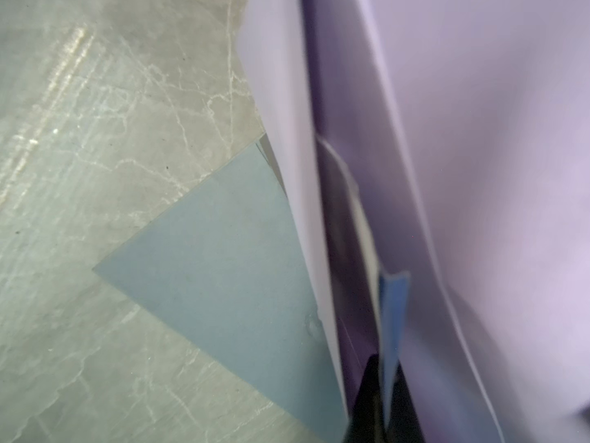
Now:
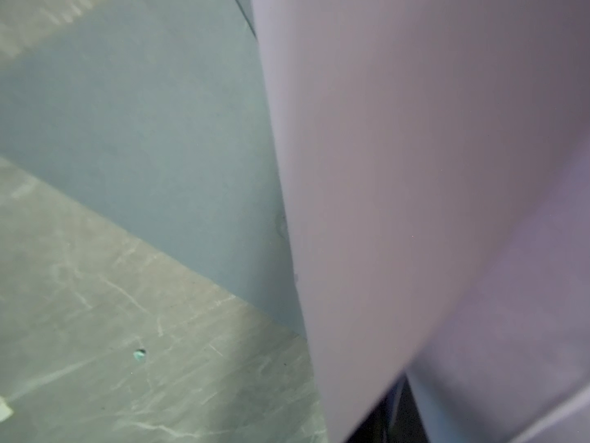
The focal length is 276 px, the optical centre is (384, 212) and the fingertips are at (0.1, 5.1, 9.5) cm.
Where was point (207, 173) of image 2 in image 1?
[252, 286]
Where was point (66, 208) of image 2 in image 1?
[153, 328]
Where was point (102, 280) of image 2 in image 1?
[167, 392]
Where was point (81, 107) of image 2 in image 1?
[174, 251]
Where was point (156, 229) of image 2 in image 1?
[212, 339]
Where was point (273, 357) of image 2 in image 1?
out of view
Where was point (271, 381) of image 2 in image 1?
out of view
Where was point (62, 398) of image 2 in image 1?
out of view
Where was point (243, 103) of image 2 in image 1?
[277, 229]
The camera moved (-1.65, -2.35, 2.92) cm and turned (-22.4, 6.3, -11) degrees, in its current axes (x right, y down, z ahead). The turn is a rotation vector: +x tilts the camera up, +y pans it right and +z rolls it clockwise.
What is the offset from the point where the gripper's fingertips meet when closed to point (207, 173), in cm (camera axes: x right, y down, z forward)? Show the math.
Same point in image 1: (252, 286)
Lens distortion: small, but non-square pixels can throw off triangulation
Depth by eye ≈ 12.9 cm
Right of the camera = (x - centre x) × depth / focal length = (207 - 384) × 12.9 / 276 = -8.3 cm
Down from the camera = (y - centre y) × depth / focal length = (173 - 212) × 12.9 / 276 = -1.8 cm
Offset = (right, down, depth) - fingertips = (-8.3, -1.8, 12.9) - (0.1, 5.1, 9.5) = (-8.4, -6.9, 3.4) cm
Would closing now pinch that exact spot? no
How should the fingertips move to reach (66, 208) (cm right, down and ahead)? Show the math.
Same point in image 1: (153, 328)
Lens distortion: small, but non-square pixels can throw off triangulation
Depth by eye ≈ 10.7 cm
Right of the camera = (x - centre x) × depth / focal length = (66 - 384) × 10.7 / 276 = -12.3 cm
Down from the camera = (y - centre y) × depth / focal length = (208 - 212) × 10.7 / 276 = -0.2 cm
Offset = (right, down, depth) - fingertips = (-12.3, -0.2, 10.7) - (0.1, 5.1, 9.5) = (-12.4, -5.3, 1.2) cm
Would closing now pinch that exact spot? no
